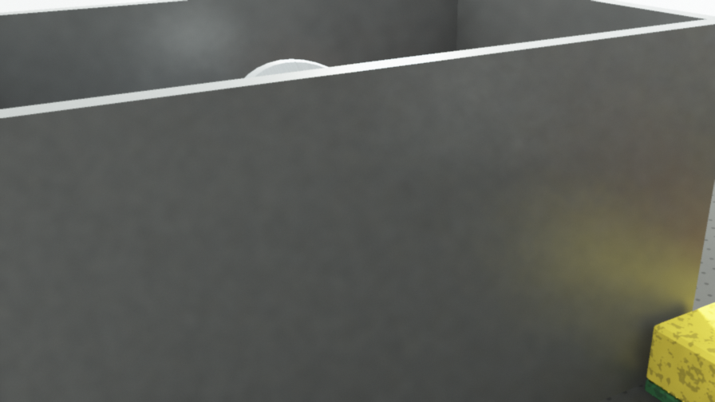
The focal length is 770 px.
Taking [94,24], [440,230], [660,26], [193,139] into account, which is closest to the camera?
[193,139]

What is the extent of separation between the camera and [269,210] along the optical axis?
24.4 centimetres

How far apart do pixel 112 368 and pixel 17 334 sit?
0.031 m

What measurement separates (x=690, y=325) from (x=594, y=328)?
0.049 metres

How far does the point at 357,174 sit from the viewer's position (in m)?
0.255

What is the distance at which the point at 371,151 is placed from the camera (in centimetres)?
25.5

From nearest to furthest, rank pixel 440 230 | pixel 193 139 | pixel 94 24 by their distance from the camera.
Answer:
pixel 193 139, pixel 440 230, pixel 94 24

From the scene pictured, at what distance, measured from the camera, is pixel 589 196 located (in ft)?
1.018

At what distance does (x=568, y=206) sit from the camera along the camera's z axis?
0.307 metres

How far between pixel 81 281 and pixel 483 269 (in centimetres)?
14.7

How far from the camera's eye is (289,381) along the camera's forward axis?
271 mm

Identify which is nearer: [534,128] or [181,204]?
[181,204]

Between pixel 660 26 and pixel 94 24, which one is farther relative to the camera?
pixel 94 24

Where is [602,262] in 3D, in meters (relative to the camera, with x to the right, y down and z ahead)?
(0.104, 0.026, 0.328)

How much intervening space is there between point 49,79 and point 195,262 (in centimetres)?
19.2

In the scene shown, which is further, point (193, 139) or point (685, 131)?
point (685, 131)

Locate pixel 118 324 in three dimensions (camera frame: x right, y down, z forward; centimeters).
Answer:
(-7.2, 3.7, 23.3)

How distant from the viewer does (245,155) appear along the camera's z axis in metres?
0.234

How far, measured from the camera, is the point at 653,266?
0.345 m

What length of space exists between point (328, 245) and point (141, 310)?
6.4cm

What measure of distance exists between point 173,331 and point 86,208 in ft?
0.164

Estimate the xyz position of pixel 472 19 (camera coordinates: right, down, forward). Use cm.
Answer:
(6.9, -11.0, 46.7)

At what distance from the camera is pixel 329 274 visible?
0.864ft
